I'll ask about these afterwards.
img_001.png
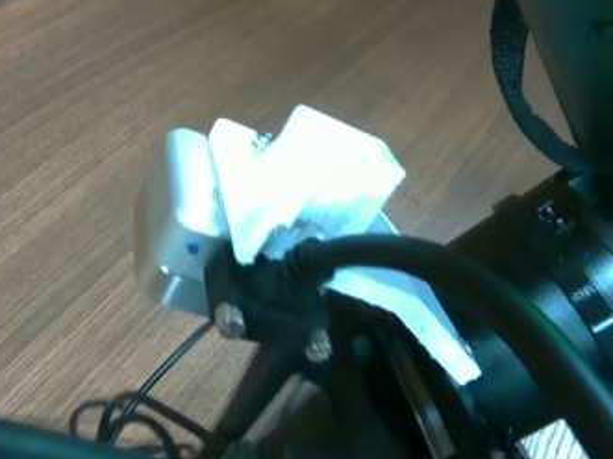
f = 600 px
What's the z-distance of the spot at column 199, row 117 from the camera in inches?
19.5
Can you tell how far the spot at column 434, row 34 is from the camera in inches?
25.7
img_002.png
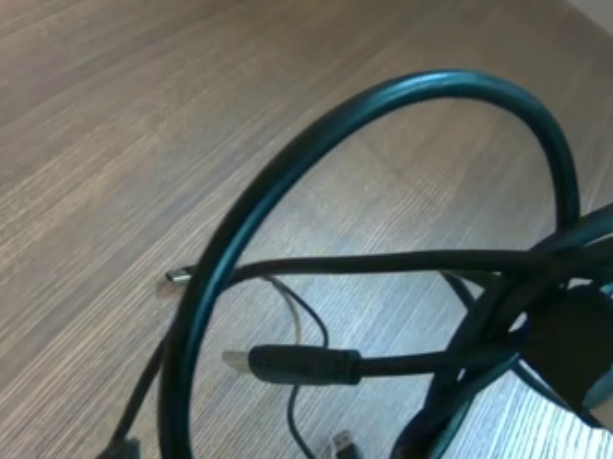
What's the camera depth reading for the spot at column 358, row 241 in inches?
18.7
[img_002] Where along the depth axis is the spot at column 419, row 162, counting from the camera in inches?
21.7
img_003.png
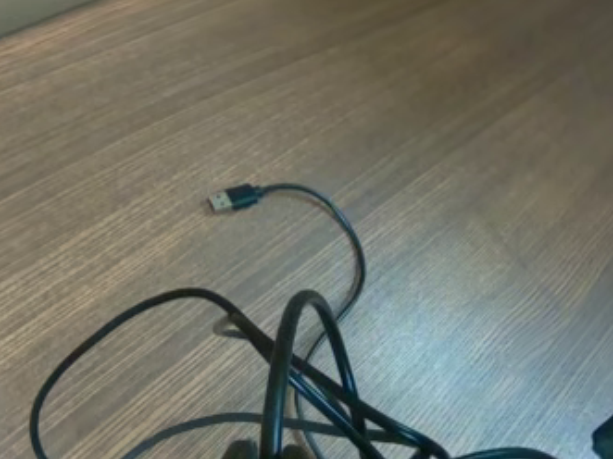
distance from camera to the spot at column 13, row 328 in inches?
11.7
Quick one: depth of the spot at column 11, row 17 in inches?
15.2
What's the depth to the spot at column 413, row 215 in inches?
16.9
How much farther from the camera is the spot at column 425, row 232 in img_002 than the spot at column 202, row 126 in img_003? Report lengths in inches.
4.3
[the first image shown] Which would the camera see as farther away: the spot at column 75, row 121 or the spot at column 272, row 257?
spot at column 75, row 121
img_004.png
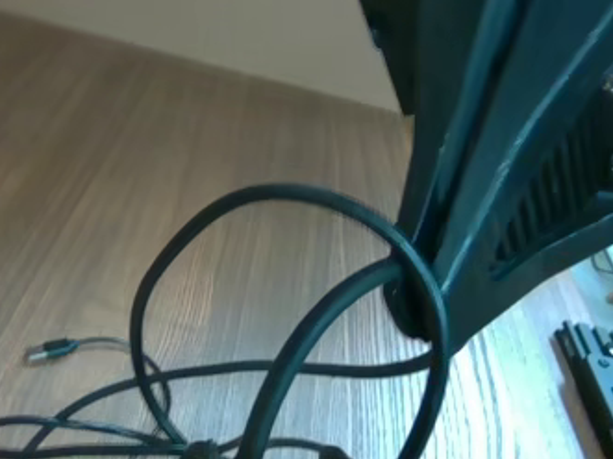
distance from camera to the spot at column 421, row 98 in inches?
5.0
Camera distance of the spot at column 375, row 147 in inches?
31.7
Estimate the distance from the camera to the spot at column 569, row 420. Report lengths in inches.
20.7
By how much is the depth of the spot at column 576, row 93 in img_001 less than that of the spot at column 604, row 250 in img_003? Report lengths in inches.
13.7
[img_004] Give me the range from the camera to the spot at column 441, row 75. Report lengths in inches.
5.0
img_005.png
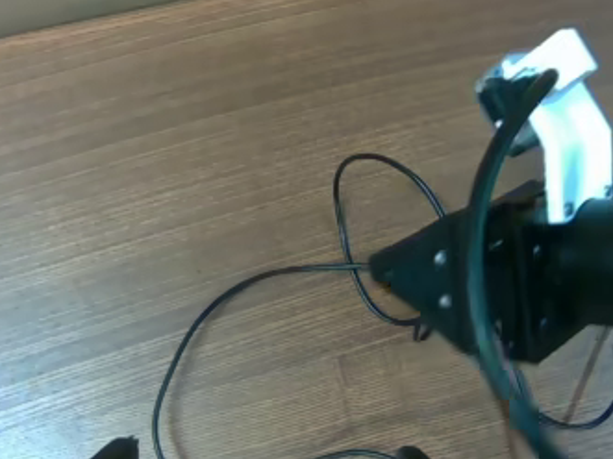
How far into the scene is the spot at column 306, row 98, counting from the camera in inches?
17.1
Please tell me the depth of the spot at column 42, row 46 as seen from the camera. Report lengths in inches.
17.2
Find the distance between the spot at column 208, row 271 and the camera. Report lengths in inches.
15.4
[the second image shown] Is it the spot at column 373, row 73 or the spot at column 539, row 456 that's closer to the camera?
spot at column 539, row 456
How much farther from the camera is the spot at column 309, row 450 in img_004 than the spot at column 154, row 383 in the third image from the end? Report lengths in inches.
4.7
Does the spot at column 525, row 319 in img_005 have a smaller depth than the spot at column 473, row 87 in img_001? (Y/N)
Y
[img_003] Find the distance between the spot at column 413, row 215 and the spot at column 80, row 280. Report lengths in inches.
9.0
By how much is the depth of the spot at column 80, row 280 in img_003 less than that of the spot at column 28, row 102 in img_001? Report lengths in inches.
5.1
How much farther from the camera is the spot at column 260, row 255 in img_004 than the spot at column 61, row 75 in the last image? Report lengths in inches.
5.7
